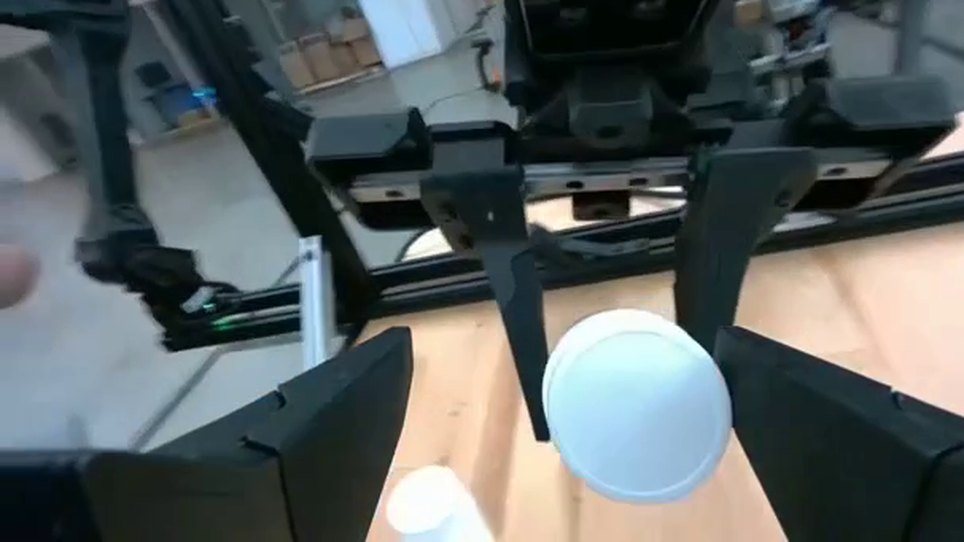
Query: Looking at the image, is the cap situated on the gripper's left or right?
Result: right
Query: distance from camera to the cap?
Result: 9.9 cm
